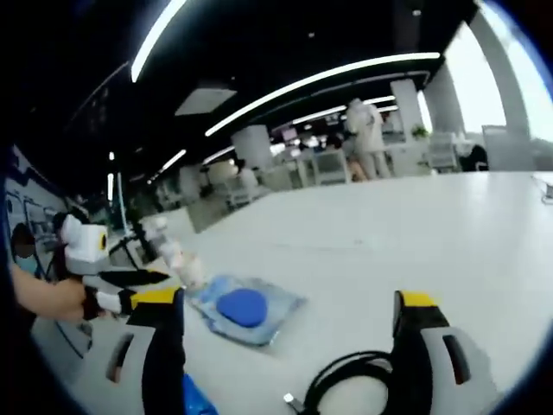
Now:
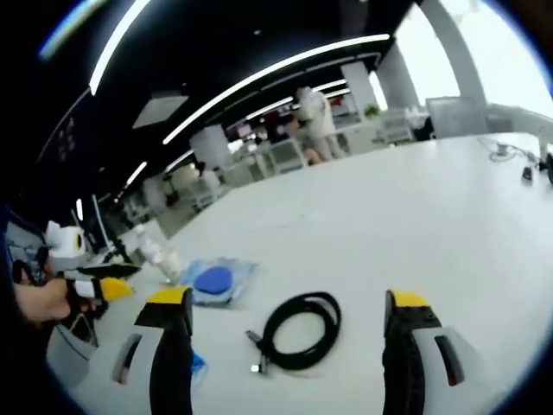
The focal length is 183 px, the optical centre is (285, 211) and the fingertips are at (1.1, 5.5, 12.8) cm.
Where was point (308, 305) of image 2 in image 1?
[367, 368]
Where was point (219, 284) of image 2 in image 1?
[251, 315]
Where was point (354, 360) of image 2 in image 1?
out of view
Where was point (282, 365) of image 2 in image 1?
out of view
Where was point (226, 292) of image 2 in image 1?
[259, 329]
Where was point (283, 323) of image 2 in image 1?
[333, 388]
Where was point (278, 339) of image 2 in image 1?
[325, 407]
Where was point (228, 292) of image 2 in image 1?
[262, 330]
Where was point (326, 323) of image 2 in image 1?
[387, 390]
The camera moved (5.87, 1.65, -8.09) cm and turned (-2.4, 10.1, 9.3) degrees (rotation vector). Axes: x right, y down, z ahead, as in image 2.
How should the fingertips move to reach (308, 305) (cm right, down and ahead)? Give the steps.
Match in image 1: (367, 368)
Lens distortion: too large to triangulate
Estimated depth ≈ 22.1 cm
Right of the camera ≈ 3.0 cm
Down from the camera ≈ 12.7 cm
From the fingertips = (right, down, depth) − fingertips = (3.0, 12.7, 22.1) − (1.1, 5.5, 12.8) = (1.9, 7.2, 9.3) cm
Between the fingers? no
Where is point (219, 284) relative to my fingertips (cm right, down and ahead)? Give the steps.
Match in image 1: (251, 315)
Lens distortion: too large to triangulate
Estimated depth ≈ 32.2 cm
Right of the camera ≈ -12.8 cm
Down from the camera ≈ 14.5 cm
From the fingertips = (right, down, depth) − fingertips = (-12.8, 14.5, 32.2) − (1.1, 5.5, 12.8) = (-13.9, 9.0, 19.4) cm
Between the fingers? no
